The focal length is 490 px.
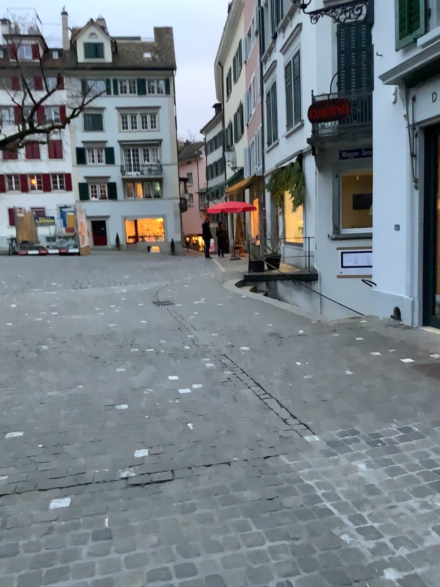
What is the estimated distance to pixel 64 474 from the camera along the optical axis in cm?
266

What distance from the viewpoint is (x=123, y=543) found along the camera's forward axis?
2.06m

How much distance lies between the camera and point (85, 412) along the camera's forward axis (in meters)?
3.59

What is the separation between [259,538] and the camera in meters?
2.08

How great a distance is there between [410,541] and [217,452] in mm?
1200

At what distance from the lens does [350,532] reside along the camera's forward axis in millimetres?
2123

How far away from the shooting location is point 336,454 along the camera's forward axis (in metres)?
2.86

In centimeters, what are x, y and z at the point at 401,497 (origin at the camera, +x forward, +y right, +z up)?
(237, 89, -102)

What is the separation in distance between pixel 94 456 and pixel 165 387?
1308mm

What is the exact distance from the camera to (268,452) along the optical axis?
2.92m

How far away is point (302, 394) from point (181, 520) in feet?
6.21

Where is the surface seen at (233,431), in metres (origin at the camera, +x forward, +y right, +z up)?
(3.24, 0.10, -0.96)

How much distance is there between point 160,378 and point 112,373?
1.59 feet

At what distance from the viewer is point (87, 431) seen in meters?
3.25

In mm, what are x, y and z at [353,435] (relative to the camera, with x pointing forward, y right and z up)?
(3100, 854, -947)

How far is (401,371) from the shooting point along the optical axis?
14.0 feet

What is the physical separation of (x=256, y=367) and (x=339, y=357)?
33.2 inches
